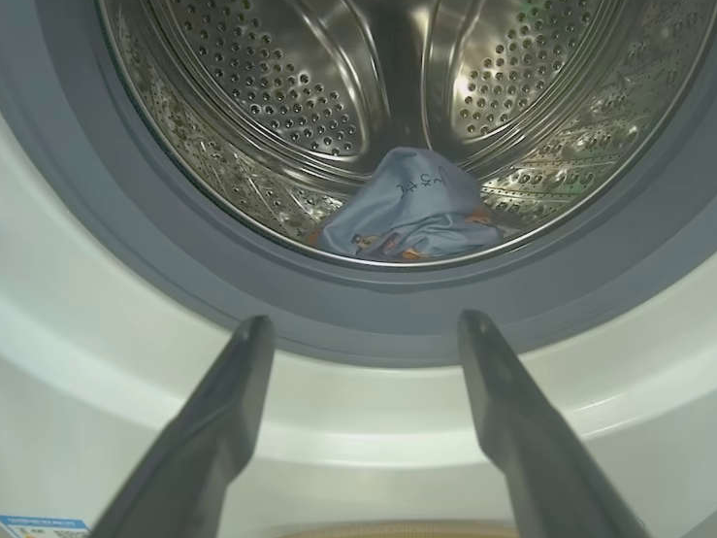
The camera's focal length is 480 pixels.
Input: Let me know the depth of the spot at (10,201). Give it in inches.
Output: about 7.7 inches
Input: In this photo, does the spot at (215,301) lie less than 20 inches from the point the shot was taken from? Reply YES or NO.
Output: YES
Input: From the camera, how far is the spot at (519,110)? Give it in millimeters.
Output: about 508 millimeters
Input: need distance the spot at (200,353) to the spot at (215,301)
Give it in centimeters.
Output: about 4.2 centimeters
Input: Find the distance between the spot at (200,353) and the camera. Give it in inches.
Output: about 10.3 inches
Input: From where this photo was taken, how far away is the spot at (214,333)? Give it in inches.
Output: about 10.0 inches
